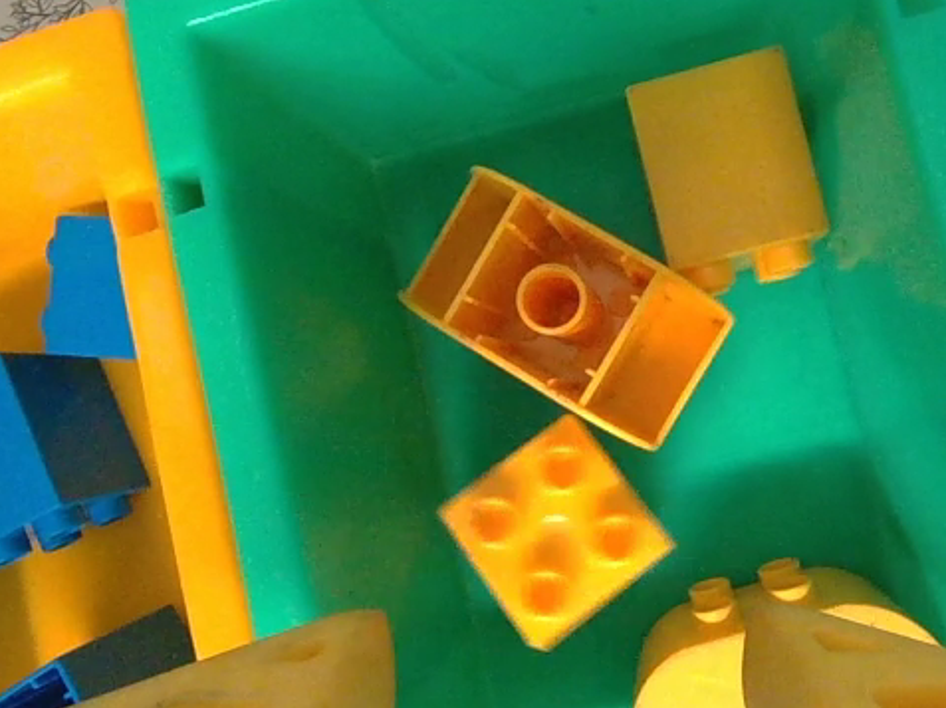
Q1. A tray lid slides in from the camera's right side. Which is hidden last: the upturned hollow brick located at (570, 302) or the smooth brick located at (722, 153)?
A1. the upturned hollow brick

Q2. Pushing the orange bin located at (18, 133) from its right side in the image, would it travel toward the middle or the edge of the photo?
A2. the edge

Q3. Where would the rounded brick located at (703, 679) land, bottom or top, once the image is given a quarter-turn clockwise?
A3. bottom

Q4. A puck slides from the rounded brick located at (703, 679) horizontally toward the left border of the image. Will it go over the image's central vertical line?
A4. yes

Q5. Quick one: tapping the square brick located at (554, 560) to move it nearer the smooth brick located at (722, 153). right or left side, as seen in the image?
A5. left

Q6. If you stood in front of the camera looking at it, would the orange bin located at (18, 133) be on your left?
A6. no

